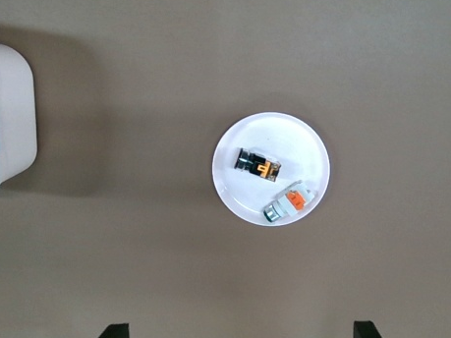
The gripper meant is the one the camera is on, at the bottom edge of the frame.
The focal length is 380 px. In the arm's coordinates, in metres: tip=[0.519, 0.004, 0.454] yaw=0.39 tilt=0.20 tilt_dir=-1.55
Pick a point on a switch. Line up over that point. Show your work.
Switch: pixel (256, 164)
Where the gripper would land: (277, 143)
Gap right in the picture ≈ -0.030 m
Gap up in the picture ≈ -0.028 m
Picture right, in the arm's axes = (cos(yaw), sin(yaw)) = (cos(0.39), sin(0.39)) = (0.925, 0.380)
Picture up, in the arm's axes = (-sin(yaw), cos(yaw)) = (-0.380, 0.925)
Move = gap right × picture right + gap up × picture up = -0.030 × (0.925, 0.380) + (-0.028) × (-0.380, 0.925) = (-0.017, -0.037) m
New position = tip + move = (0.519, 0.004) + (-0.017, -0.037) = (0.502, -0.033) m
Distance to move = √((-0.017)² + (-0.037)²) = 0.041 m
Lined up before moving (within 0.02 m)? 0.041 ≥ 0.02, so no
